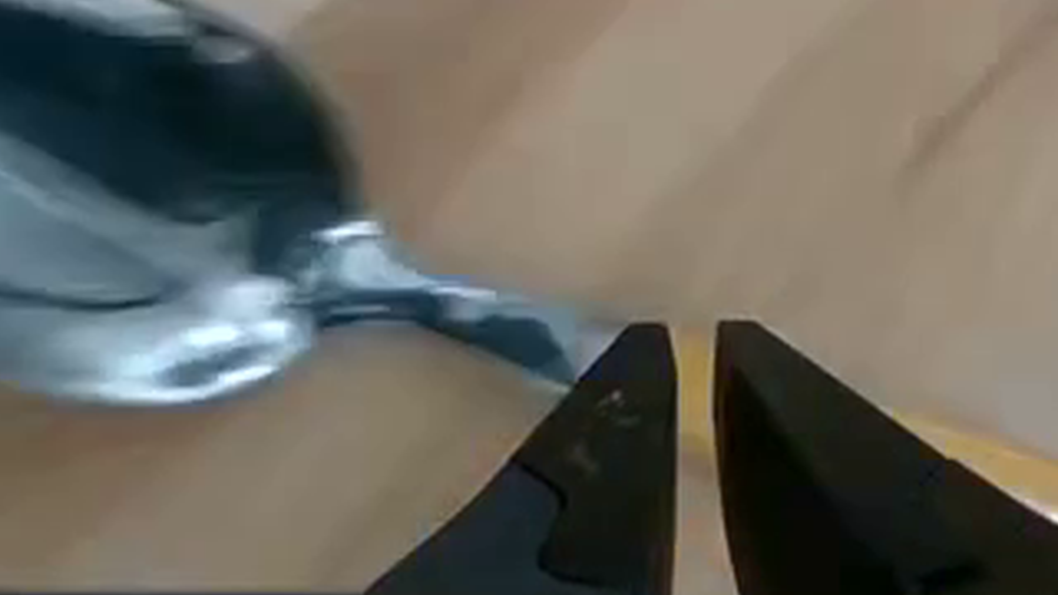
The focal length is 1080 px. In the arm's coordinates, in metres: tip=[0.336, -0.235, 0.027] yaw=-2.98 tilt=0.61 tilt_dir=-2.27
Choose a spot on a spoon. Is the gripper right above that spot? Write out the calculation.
Spoon: at (21, 147)
Where the gripper would land: (562, 352)
Gap right in the image ≈ -0.060 m
Gap up in the image ≈ 0.024 m
Image right, in the arm's axes = (cos(yaw), sin(yaw)) = (cos(-2.98), sin(-2.98)) = (-0.987, -0.161)
Image up, in the arm's axes = (-sin(yaw), cos(yaw)) = (0.161, -0.987)
Move = gap right * image right + gap up * image up = -0.060 * (-0.987, -0.161) + 0.024 * (0.161, -0.987) = (0.063, -0.014) m
Target = tip + move = (0.336, -0.235) + (0.063, -0.014) = (0.399, -0.249) m
Distance to move = sqrt(0.063^2 + (-0.014)^2) = 0.065 m
Lined up (within 0.02 m)? 0.065 >= 0.02, so no
